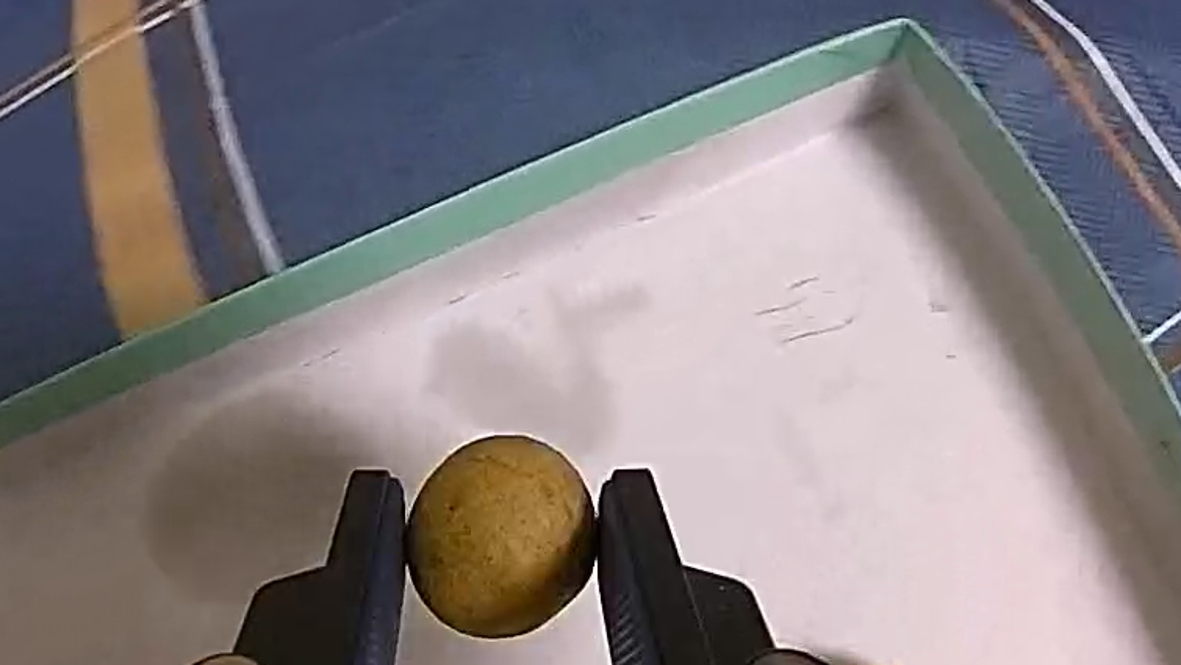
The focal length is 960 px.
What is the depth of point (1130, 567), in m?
0.15
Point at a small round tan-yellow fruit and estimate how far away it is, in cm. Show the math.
Position in the image: (498, 529)
Edges: (501, 437), (501, 637)
Apparent span = 637 - 437 = 200 px
True span ≈ 2.5 cm
Distance = focal length · true span / apparent span = 960 · 2.5 / 200 = 12.0 cm
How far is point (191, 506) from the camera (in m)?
0.21
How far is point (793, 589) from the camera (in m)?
0.17
